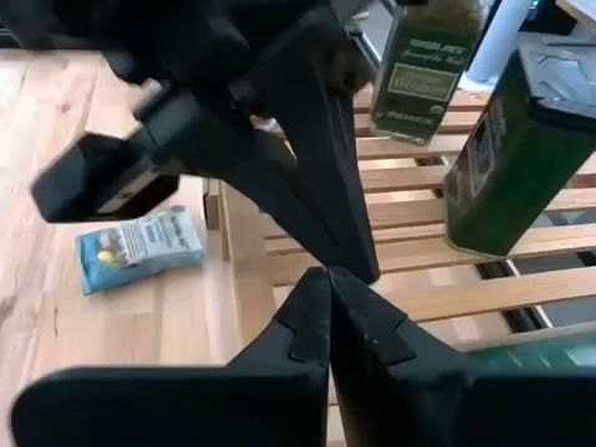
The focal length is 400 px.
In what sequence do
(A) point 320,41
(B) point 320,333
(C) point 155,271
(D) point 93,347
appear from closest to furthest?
(B) point 320,333
(A) point 320,41
(D) point 93,347
(C) point 155,271

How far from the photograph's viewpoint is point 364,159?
257 mm

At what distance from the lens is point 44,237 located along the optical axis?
38.8 cm

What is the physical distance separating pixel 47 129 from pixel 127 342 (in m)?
0.321

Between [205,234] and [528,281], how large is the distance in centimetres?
29.3

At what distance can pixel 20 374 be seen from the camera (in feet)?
0.993

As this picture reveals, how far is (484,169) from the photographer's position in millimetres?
189

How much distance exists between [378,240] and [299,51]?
0.118m

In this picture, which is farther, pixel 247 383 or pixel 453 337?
pixel 453 337

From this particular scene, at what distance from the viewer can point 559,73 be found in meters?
0.170

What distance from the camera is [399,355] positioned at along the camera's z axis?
6.3 cm

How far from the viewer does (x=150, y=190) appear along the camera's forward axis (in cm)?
17.1

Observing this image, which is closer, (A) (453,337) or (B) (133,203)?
(B) (133,203)

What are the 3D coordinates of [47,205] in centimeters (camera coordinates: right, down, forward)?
(-9.0, -0.6, 14.2)

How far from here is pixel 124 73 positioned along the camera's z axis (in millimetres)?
131

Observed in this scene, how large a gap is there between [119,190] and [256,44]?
78 millimetres

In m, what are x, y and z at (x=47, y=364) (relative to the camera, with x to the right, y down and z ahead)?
(-0.196, 0.110, 0.310)

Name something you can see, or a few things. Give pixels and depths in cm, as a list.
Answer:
- green bottle [428, 56]: 23.1 cm
- dark tin [519, 148]: 17.0 cm
